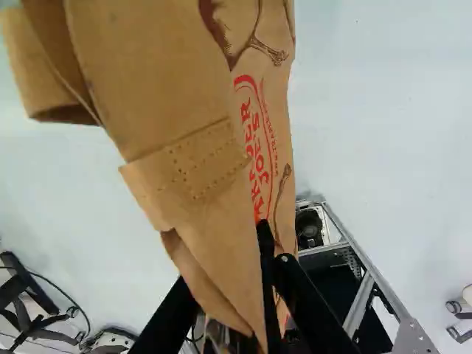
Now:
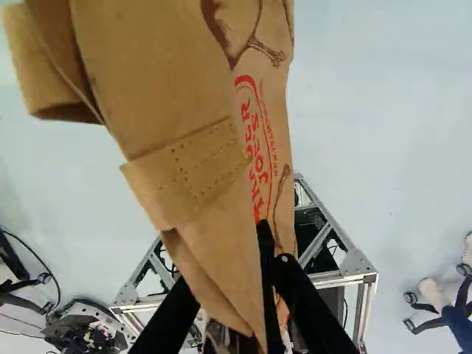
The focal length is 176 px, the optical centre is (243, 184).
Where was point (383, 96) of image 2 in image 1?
[411, 97]
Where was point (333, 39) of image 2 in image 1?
[346, 42]
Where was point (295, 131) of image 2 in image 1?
[311, 148]
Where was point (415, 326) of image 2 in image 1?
[460, 334]
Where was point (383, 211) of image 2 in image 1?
[420, 222]
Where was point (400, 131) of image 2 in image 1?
[435, 134]
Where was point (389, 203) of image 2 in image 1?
[426, 213]
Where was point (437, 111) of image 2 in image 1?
out of view
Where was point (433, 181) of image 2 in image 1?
out of view
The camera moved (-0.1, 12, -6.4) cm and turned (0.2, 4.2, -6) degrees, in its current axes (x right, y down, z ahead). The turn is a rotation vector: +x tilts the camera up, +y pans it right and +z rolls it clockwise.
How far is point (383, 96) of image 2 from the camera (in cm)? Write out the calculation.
In image 1: (411, 97)
Lens distortion: small
Without the rotation = (411, 97) rotated by (-0.2, -4.2, 6) degrees = (395, 120)
Shift in y = 120 - 96 = 24 px
Pixels from centre = 120 - 184 = -64 px
Depth = (focal length * move down - pixels from centre * move ahead) / shift = (176 * 12 - (-64) * (-6.4)) / 24 = (2112 - 409.6) / 24 = 1702.4 / 24 = 70.9 cm
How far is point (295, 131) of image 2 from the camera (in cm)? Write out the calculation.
In image 1: (311, 148)
Lens distortion: small
Without the rotation = (311, 148) rotated by (-0.2, -4.2, 6) degrees = (300, 156)
Shift in y = 156 - 131 = 25 px
Pixels from centre = 156 - 184 = -28 px
Depth = (focal length * move down - pixels from centre * move ahead) / shift = (176 * 12 - (-28) * (-6.4)) / 25 = (2112 - 179.2) / 25 = 1932.8 / 25 = 77.3 cm
